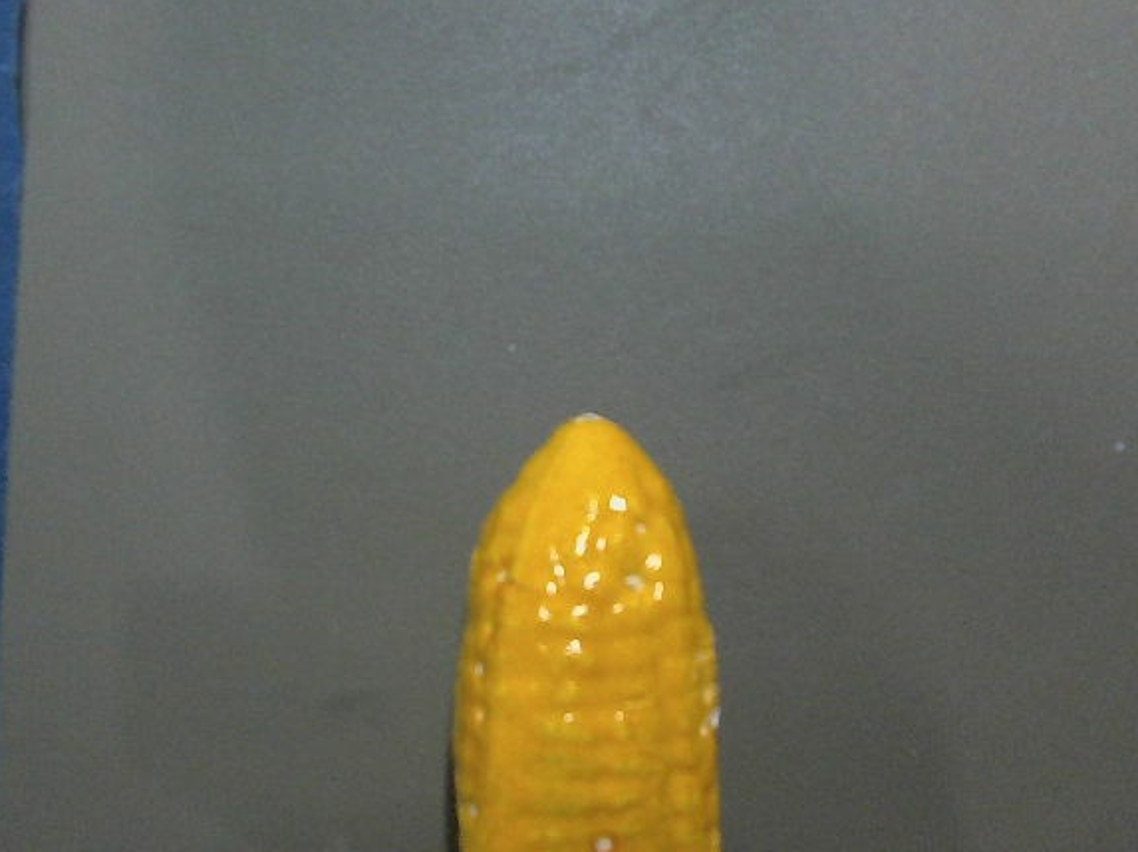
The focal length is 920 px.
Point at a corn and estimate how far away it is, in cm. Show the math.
Location: (588, 692)
Endpoints: (459, 668), (715, 664)
Size in pixels = sqrt((715 - 459)**2 + (668 - 664)**2) = 256 px
Actual size ~ 3.8 cm
Distance from the camera = focal length * actual size / size in pixels = 920 * 3.8 / 256 = 13.7 cm
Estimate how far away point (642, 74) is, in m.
0.165
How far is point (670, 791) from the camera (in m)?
0.126
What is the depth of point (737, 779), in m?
0.166
